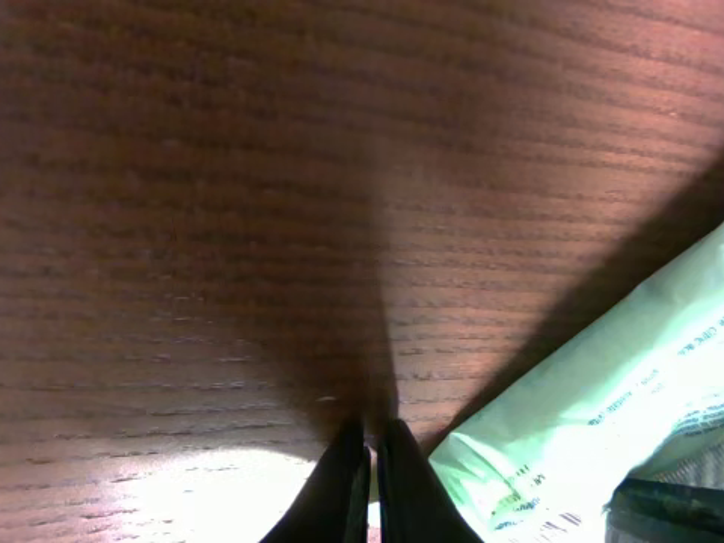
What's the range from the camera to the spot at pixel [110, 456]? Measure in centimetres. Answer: 8.1 centimetres
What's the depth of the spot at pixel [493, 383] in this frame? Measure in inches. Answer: 4.0 inches
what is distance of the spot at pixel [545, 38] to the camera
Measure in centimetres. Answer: 7.5 centimetres
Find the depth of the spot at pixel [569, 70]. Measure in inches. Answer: 3.1 inches
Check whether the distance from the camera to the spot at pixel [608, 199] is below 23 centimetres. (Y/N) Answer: Y
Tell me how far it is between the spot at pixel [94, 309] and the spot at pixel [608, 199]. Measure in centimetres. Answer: 8.9 centimetres
